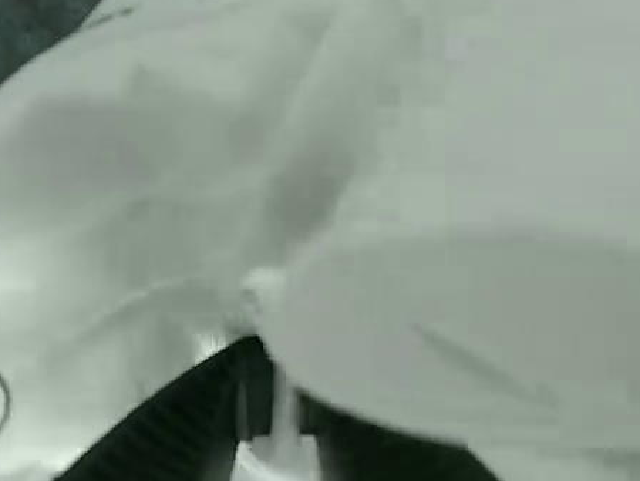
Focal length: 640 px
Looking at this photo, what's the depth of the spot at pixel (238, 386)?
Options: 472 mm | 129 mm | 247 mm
129 mm
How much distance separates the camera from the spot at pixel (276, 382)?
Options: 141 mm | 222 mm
141 mm
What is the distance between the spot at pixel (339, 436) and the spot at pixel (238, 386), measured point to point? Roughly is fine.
25 mm.
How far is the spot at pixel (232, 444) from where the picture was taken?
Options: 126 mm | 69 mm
126 mm
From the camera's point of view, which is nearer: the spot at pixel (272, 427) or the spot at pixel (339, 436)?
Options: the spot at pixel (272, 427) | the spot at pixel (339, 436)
the spot at pixel (339, 436)
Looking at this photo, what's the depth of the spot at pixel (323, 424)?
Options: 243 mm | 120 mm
120 mm
